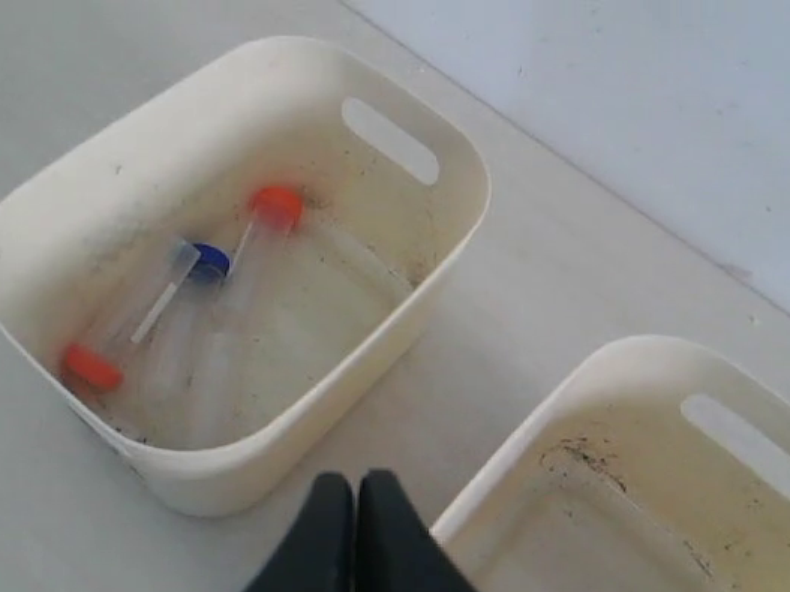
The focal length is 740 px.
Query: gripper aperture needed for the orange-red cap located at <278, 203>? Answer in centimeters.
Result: Probably around 4 cm.
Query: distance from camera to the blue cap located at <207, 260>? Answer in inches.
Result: Around 19 in.
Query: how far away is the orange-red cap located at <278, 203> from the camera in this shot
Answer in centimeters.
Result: About 52 cm from the camera.
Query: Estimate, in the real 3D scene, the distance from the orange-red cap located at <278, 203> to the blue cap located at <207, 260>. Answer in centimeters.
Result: ~7 cm
